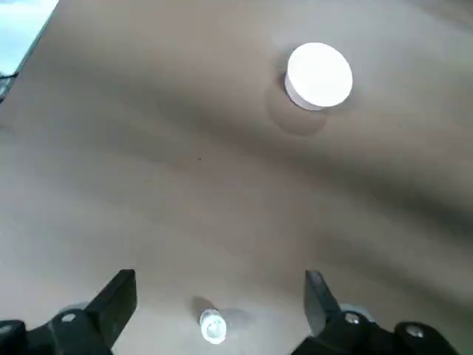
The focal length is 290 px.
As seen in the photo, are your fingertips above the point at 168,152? no
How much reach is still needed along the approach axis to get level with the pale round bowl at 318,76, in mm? 362 mm
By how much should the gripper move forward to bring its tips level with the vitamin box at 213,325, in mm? 202 mm
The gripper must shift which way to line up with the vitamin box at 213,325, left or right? left
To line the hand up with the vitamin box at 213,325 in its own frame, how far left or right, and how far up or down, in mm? left: 28 mm, down: 167 mm
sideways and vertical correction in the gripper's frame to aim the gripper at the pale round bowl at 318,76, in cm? right: 14 cm, up: 19 cm
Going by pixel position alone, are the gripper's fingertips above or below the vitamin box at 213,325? above
